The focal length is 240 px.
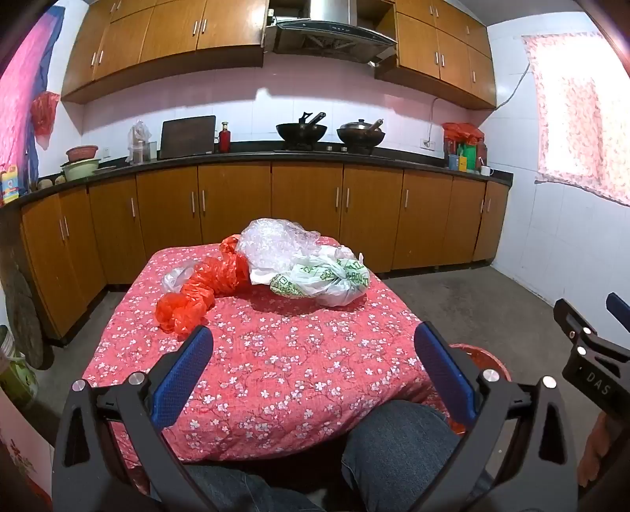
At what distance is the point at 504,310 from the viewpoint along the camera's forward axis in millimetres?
1183

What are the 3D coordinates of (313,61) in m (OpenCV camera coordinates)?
(-0.007, -1.479, 1.413)

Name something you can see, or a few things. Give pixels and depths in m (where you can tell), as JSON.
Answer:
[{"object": "red floral cloth", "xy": [276, 374], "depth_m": 0.273}, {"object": "clear bubble-wrap wad", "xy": [276, 240]}, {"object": "orange-red bag", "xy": [197, 294], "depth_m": 0.361}]

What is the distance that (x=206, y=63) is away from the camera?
1149 millimetres

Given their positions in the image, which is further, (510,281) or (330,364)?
(510,281)

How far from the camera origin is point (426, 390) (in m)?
0.29

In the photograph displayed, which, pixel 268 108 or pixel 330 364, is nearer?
pixel 330 364

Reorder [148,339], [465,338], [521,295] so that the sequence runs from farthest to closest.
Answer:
[521,295] > [465,338] > [148,339]

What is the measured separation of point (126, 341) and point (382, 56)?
6.832ft

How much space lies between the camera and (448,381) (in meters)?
0.07

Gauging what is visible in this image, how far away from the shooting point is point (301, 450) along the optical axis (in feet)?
0.76

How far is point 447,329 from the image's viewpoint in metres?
1.07

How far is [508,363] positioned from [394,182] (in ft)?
3.83

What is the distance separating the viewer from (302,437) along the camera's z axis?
229mm

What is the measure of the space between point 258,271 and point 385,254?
1.23 metres

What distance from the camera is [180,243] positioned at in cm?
118.1

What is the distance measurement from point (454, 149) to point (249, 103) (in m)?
1.74

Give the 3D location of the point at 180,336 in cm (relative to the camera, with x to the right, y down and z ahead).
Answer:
(-20.0, 12.0, 31.0)
